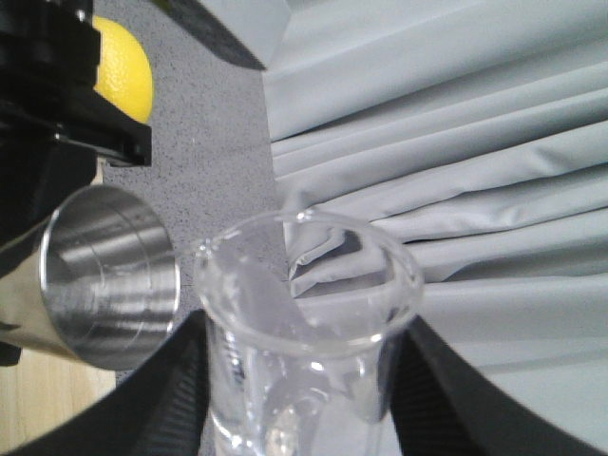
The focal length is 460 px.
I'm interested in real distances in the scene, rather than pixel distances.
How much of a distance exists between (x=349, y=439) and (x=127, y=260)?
0.251 feet

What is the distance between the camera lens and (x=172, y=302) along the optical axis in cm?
13.2

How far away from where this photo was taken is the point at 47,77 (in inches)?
5.32

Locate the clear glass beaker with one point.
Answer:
(309, 285)

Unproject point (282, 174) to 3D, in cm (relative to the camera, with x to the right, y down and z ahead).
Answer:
(-3.6, -6.3, 67.3)

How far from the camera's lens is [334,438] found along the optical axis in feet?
0.293

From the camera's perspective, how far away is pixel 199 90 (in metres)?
0.527

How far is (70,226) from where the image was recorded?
113mm

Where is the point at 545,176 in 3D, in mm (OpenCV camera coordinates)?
(276, -48, 543)

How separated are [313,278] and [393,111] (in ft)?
1.861

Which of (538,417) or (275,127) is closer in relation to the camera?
(538,417)

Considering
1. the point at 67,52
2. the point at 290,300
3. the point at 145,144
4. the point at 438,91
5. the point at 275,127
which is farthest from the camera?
the point at 275,127

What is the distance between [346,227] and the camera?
0.373 feet

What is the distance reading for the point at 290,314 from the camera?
0.109 metres

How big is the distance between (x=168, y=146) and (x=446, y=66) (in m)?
0.369

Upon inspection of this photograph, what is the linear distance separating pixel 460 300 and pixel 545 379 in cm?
14.0

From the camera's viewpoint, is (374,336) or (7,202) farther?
(7,202)

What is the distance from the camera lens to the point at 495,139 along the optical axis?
55.9 cm
